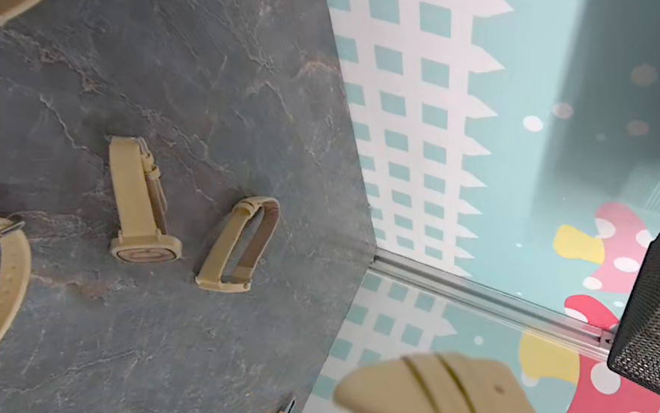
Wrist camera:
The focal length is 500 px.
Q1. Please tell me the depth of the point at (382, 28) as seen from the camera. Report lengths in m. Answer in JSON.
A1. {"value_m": 0.494}

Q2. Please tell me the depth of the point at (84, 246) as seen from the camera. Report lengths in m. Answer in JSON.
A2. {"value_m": 0.307}

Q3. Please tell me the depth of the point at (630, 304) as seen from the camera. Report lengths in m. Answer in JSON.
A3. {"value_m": 0.429}

